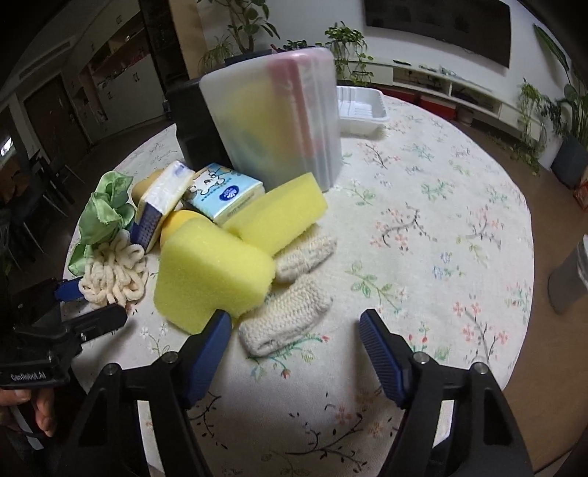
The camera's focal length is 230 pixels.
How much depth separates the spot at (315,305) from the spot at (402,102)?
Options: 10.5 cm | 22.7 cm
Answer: 22.7 cm
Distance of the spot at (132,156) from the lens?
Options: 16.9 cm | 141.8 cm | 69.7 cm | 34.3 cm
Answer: 34.3 cm
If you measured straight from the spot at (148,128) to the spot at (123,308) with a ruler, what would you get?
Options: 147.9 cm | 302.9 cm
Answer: 302.9 cm
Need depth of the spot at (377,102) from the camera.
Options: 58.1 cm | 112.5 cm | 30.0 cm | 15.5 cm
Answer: 30.0 cm
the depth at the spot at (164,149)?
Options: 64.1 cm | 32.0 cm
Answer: 32.0 cm
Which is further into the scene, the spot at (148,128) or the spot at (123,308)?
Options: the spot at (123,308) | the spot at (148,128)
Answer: the spot at (148,128)
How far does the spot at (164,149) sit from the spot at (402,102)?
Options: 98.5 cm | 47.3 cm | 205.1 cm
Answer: 47.3 cm
